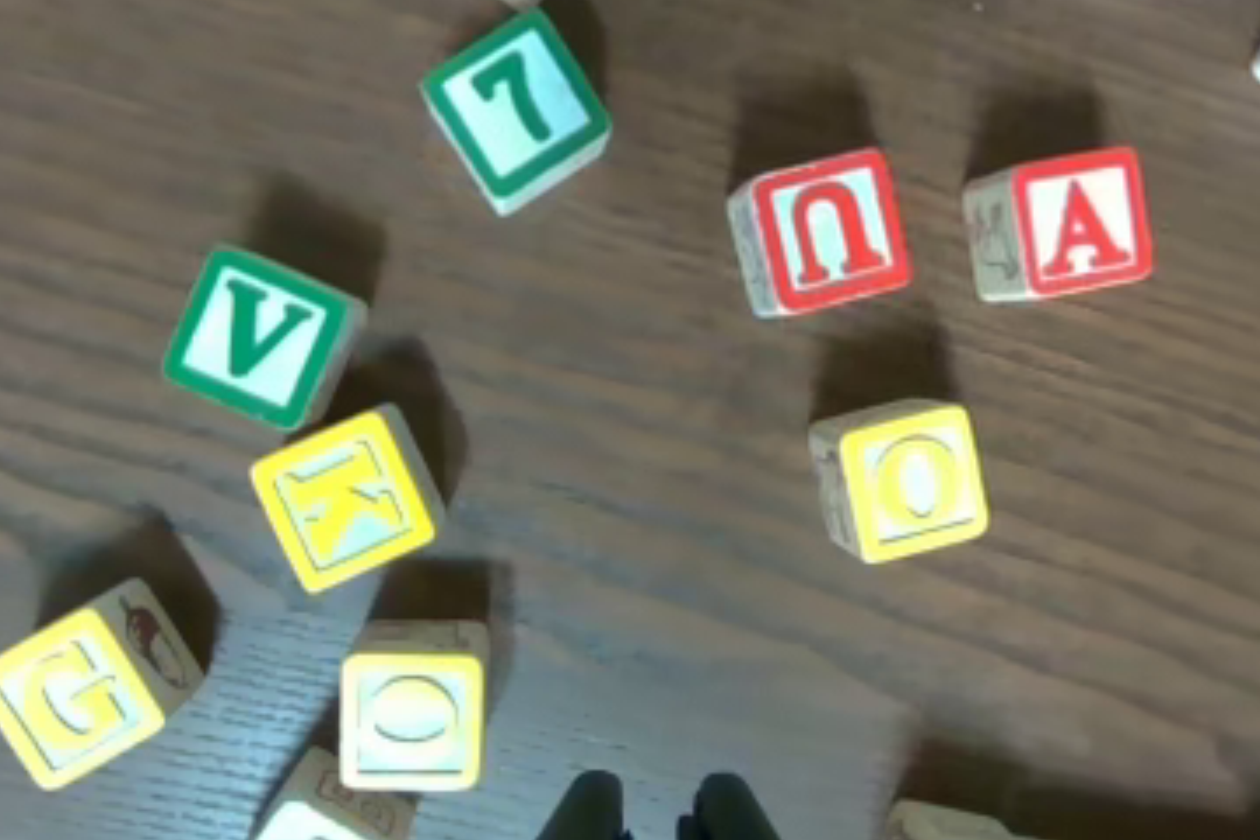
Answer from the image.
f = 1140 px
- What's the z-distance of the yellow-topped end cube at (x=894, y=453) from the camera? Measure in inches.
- ~9.8 inches
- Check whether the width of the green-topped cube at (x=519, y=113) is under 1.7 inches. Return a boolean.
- true
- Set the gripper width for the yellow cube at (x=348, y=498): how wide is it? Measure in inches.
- ~1.3 inches
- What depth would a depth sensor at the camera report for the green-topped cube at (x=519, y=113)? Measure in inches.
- ~9.2 inches
